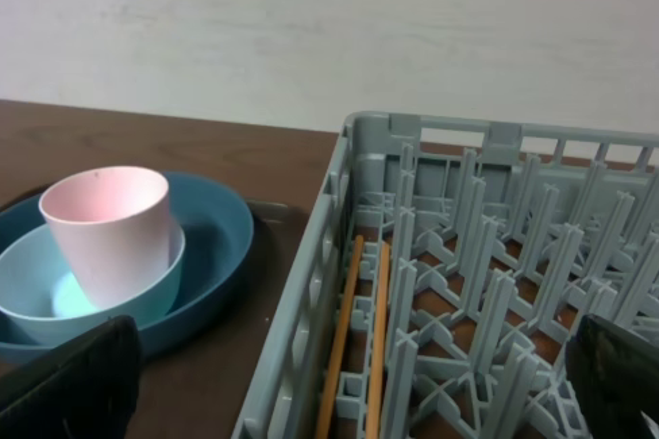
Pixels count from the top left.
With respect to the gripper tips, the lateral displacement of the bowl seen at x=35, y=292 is 0.21m to the left.
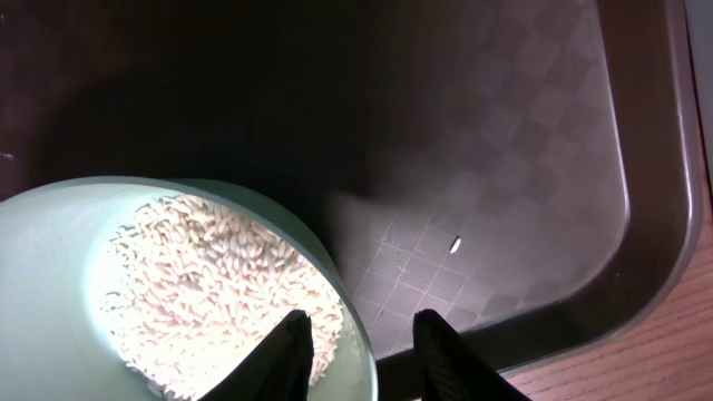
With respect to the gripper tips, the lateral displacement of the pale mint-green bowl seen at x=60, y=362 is 0.10m to the left.
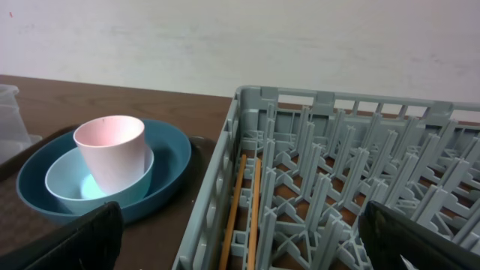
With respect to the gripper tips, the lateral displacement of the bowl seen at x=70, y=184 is 0.21m to the left.
